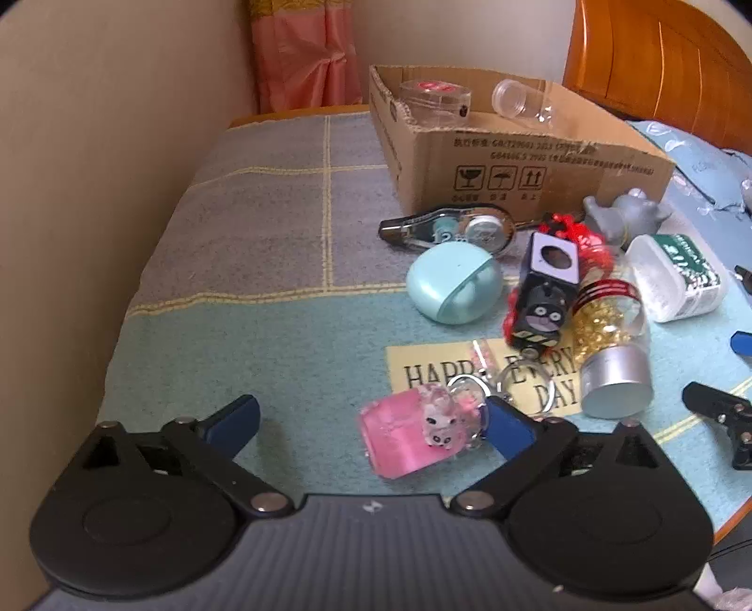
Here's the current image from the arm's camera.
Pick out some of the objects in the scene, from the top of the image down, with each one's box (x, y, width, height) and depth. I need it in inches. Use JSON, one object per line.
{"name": "pink curtain", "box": [250, 0, 112, 113], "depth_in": 23.0}
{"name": "cardboard box", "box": [369, 66, 305, 157], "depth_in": 8.0}
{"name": "white plastic container", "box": [400, 79, 71, 48], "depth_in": 12.2}
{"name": "gray animal figurine", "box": [583, 188, 89, 63], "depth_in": 7.8}
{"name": "light blue oval case", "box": [406, 242, 97, 82], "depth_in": 7.1}
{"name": "clear bottle with silver cap", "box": [572, 248, 81, 170], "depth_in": 5.6}
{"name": "pink keychain", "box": [360, 383, 109, 96], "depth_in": 4.8}

